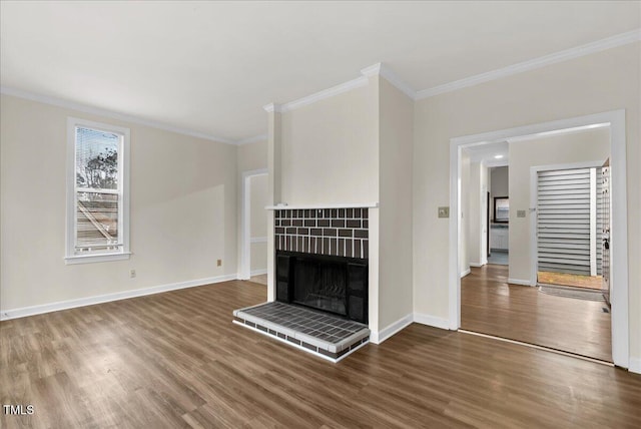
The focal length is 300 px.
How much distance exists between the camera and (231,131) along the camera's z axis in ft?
17.6

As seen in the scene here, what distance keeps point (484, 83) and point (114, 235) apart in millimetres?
5219

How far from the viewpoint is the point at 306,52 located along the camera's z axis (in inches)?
110

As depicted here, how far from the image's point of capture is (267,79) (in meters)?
3.33

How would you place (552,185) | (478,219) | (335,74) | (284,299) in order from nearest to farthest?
1. (335,74)
2. (284,299)
3. (552,185)
4. (478,219)

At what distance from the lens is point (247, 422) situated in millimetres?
1820

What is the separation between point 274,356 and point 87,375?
1436mm

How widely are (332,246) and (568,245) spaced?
17.5 feet

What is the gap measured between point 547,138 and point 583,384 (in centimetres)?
439

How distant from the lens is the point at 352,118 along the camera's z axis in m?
3.33

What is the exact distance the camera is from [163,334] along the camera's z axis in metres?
3.16

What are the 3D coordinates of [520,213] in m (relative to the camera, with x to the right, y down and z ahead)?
(3.65, -0.01, 5.55)

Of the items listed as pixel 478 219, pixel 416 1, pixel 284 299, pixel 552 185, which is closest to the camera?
pixel 416 1

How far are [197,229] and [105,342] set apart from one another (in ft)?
8.74

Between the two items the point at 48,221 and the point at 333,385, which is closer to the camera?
the point at 333,385

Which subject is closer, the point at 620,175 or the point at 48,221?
the point at 620,175

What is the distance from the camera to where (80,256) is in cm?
411

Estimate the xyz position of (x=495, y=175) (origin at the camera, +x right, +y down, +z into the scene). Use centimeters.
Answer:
(592, -131, 1029)

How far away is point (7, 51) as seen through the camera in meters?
2.76

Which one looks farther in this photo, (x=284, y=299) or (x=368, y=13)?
(x=284, y=299)

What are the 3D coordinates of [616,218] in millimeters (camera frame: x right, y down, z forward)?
(2406, 29, 2471)

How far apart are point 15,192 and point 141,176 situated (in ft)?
4.71

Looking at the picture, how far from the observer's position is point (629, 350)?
7.90ft
